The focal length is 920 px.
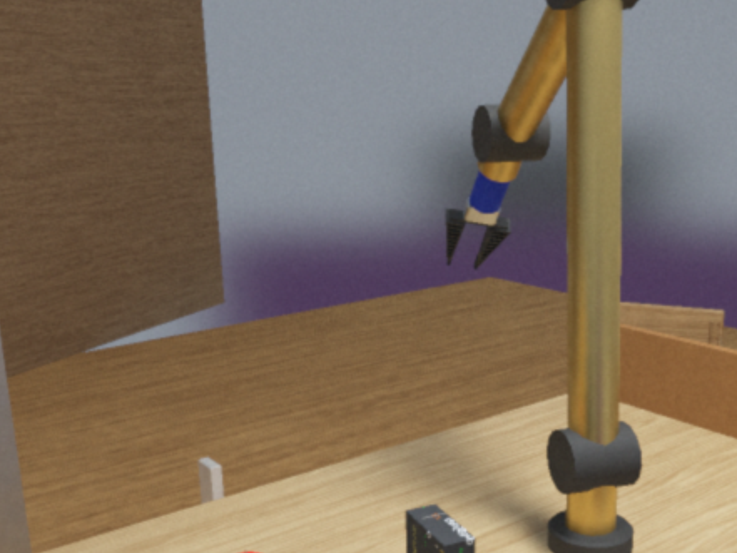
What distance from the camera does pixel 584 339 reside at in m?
1.155

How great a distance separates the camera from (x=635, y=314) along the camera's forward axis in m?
2.584

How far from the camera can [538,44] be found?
1227 millimetres

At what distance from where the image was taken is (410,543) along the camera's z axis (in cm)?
97.3

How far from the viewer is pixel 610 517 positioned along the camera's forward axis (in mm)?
1190

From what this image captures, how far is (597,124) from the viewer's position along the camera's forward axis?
111.8cm
